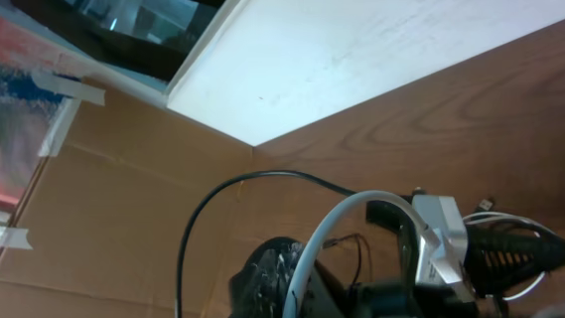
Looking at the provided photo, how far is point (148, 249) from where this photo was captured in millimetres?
996

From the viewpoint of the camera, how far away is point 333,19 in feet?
1.823

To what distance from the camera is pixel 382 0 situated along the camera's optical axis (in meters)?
0.497

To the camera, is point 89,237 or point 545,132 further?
point 89,237

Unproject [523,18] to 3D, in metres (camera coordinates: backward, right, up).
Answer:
(-0.469, 0.351, 0.204)

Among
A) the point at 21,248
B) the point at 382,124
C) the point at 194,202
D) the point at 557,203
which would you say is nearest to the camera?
the point at 557,203

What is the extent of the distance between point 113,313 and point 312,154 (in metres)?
0.739

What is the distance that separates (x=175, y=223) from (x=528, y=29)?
999 mm

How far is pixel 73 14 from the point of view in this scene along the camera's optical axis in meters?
0.882

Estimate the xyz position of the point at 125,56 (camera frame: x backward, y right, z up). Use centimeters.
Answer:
(-99.6, -49.3, 32.3)

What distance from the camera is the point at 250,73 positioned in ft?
2.525

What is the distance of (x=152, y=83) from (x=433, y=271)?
41.52 inches

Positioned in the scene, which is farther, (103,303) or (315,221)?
(103,303)

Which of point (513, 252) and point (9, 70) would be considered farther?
point (9, 70)

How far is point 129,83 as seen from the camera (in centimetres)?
102.5

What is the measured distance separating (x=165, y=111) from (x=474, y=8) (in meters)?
0.905

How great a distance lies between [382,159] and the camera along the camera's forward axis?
649 millimetres

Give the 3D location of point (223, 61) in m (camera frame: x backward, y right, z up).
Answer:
(-0.754, -0.138, 0.230)

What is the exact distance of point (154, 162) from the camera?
1.035 m

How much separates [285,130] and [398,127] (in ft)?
1.450

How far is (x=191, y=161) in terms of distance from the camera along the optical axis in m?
1.098

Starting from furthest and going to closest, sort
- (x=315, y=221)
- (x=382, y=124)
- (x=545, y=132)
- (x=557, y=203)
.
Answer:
1. (x=315, y=221)
2. (x=382, y=124)
3. (x=545, y=132)
4. (x=557, y=203)

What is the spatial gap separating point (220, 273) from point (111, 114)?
2.018 ft
